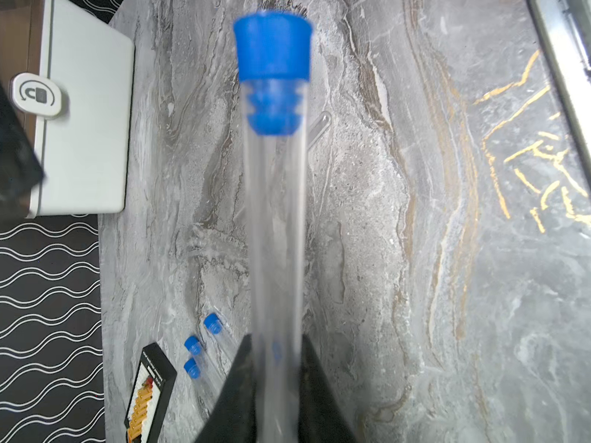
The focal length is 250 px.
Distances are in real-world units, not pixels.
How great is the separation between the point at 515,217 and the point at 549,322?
0.06 meters

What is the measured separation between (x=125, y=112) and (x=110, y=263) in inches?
11.08

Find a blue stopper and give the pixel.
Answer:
(272, 57)

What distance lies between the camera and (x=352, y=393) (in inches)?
8.84

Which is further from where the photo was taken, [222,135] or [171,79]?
[171,79]

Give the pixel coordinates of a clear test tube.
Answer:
(275,231)

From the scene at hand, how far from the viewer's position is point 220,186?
1.025ft

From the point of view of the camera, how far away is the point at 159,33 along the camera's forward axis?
0.40 meters

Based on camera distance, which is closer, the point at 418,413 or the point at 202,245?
the point at 418,413

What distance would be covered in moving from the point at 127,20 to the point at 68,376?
680 millimetres

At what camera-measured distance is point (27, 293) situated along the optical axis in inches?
17.79

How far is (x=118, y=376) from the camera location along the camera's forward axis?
1.505 feet

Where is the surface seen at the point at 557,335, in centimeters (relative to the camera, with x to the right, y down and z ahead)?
(15.4, 6.2, 16.0)

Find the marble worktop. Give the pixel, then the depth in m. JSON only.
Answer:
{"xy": [430, 268], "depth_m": 0.193}

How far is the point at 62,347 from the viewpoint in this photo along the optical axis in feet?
1.58

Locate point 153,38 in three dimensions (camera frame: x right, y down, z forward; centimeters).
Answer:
(-25.2, -30.2, 40.9)

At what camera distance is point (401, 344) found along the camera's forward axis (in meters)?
0.20

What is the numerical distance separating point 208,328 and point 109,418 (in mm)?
385

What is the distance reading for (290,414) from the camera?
0.206 ft

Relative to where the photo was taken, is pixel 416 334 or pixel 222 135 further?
pixel 222 135
